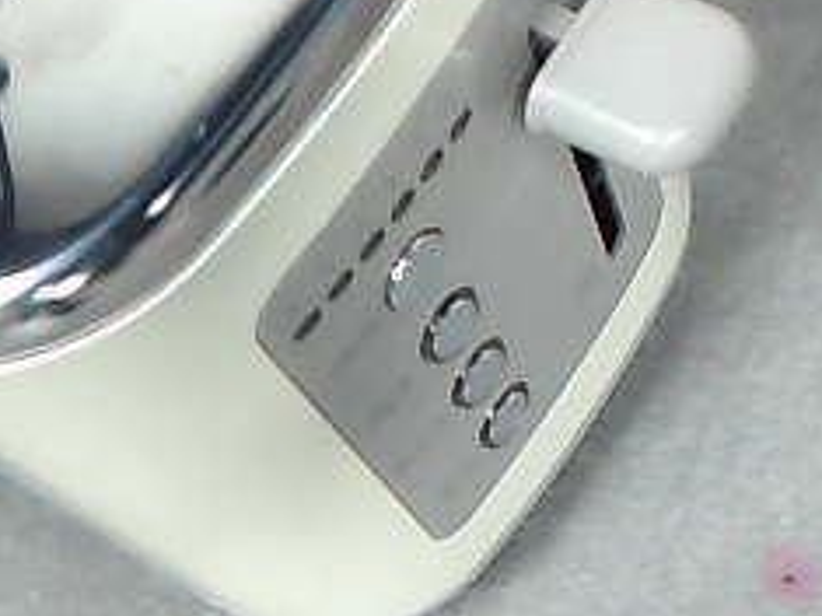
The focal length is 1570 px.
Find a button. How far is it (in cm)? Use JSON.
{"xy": [638, 75], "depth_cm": 23.9}
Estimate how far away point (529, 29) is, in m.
0.239
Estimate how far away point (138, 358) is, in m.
0.210
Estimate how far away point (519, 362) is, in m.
0.293
